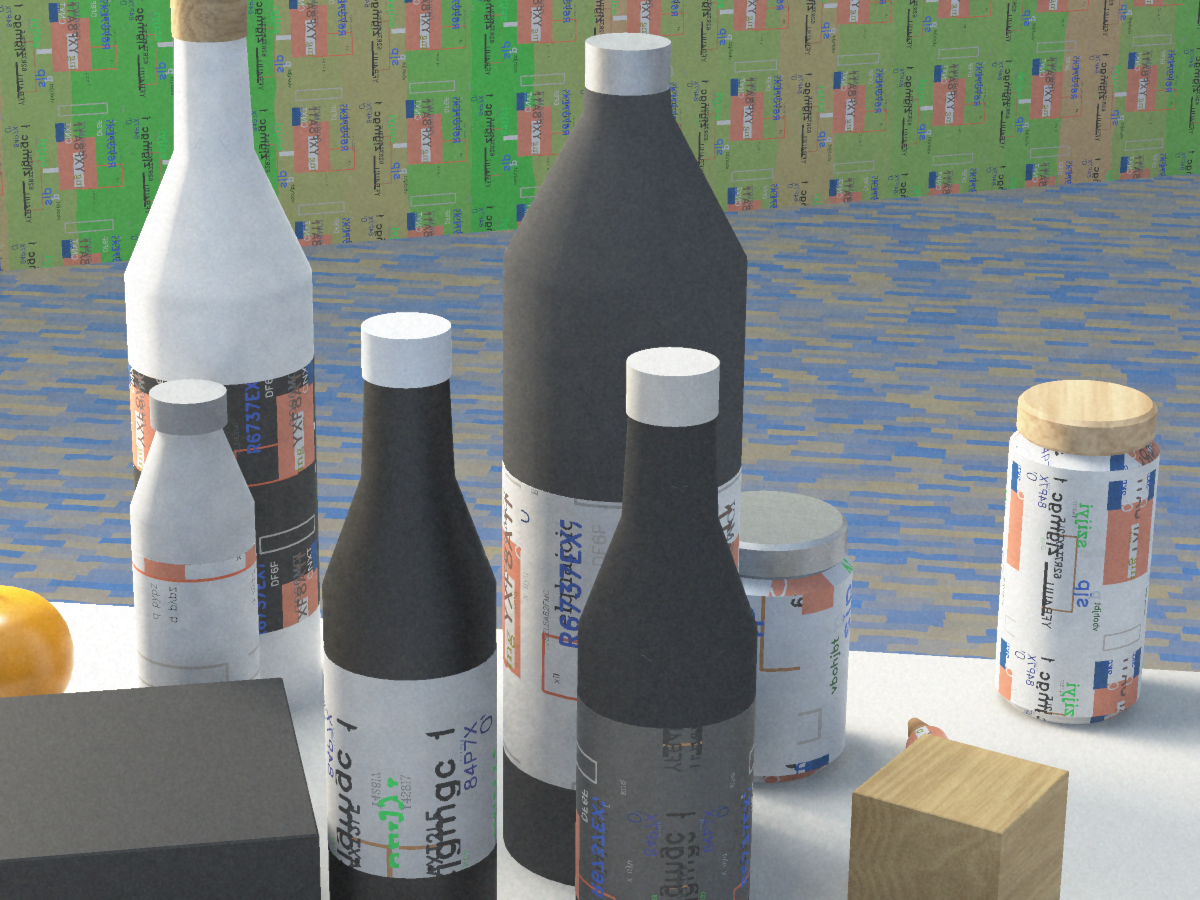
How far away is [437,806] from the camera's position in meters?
0.985

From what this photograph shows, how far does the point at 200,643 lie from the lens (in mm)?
1130

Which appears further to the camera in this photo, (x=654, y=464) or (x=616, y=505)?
(x=616, y=505)

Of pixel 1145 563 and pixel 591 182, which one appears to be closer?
pixel 591 182

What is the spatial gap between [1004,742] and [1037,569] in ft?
0.241

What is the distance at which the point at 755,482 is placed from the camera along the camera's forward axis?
3311 millimetres

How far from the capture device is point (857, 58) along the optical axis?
442.0 cm

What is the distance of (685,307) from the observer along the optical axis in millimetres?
996

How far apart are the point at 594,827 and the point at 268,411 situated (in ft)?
0.914

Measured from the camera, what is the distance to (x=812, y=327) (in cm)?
387.6

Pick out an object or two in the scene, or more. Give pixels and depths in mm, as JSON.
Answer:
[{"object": "bottle", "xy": [410, 645], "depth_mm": 962}]

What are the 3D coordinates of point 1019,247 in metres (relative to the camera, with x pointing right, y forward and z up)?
(0.624, 4.260, 0.301)

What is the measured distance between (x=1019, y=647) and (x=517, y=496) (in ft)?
0.894

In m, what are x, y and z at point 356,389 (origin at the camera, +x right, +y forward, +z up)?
(-0.307, 3.610, 0.076)

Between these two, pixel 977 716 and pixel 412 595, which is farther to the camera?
pixel 977 716

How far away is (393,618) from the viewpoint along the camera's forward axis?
95.9 cm

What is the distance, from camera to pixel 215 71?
1.128 meters

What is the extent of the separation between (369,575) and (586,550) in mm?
95
